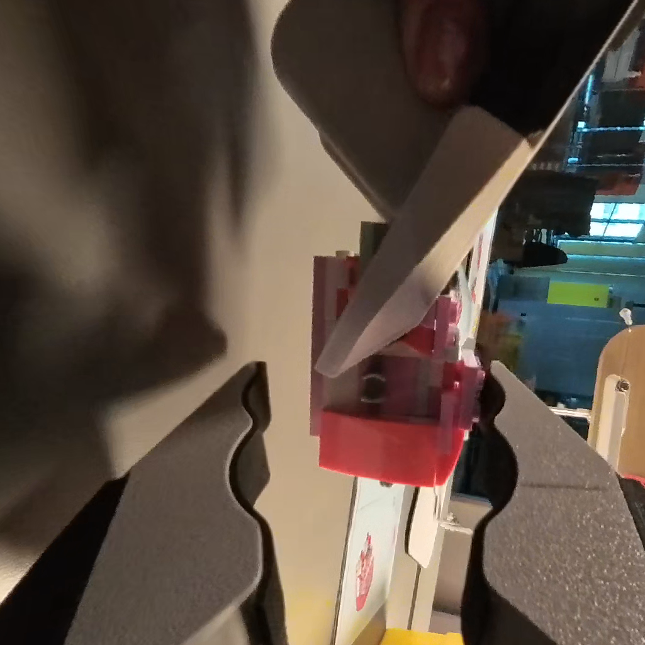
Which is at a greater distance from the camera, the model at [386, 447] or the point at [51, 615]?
the model at [386, 447]
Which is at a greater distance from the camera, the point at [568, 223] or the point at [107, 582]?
the point at [568, 223]
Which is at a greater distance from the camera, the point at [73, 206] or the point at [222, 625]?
the point at [73, 206]
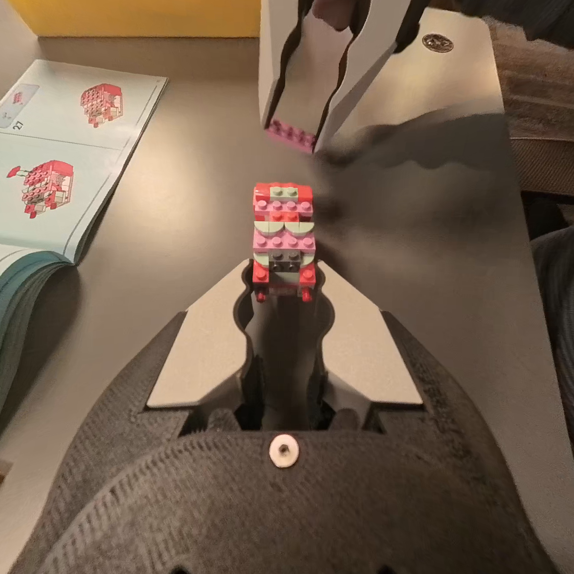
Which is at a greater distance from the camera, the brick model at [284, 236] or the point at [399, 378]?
the brick model at [284, 236]
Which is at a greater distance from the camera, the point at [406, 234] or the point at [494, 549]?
the point at [406, 234]
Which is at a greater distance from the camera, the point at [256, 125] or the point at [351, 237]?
the point at [256, 125]
